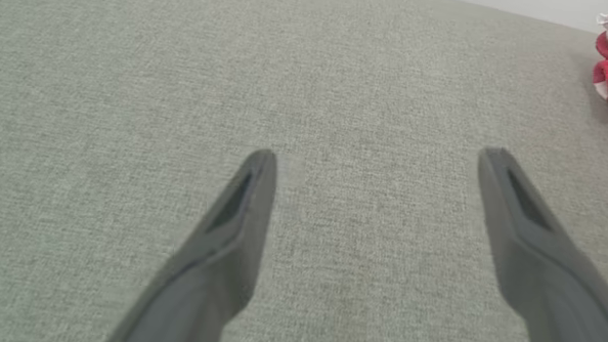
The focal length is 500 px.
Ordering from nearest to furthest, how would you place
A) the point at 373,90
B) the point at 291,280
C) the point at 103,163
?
the point at 291,280
the point at 103,163
the point at 373,90

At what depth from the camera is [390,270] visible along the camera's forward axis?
0.206 meters

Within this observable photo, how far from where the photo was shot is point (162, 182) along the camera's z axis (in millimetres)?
225

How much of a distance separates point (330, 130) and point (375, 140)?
0.024 m

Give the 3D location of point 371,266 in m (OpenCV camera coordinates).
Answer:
(0.028, 0.040, 0.206)

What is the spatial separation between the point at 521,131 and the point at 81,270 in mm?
232

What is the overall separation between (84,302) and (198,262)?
0.418ft

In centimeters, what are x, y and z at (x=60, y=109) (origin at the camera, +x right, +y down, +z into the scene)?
(-11.4, -3.0, 25.1)

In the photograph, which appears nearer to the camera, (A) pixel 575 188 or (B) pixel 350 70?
(A) pixel 575 188

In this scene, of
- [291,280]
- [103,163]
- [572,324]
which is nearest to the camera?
[572,324]

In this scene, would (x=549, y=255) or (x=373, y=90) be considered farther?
(x=373, y=90)

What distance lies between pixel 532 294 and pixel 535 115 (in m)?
0.248

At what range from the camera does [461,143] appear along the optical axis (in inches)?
10.29

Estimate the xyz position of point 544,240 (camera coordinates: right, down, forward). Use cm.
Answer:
(3.8, 1.1, 7.5)

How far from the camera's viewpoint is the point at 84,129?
24.4 centimetres

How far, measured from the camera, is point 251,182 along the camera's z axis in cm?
9.9

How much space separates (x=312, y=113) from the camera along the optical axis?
265 mm

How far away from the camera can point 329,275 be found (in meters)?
0.202

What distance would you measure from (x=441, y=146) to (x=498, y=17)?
0.756ft

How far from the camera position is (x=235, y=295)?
0.088 metres

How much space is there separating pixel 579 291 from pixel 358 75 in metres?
0.241

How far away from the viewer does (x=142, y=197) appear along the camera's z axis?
0.721 feet

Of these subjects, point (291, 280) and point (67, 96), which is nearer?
point (291, 280)
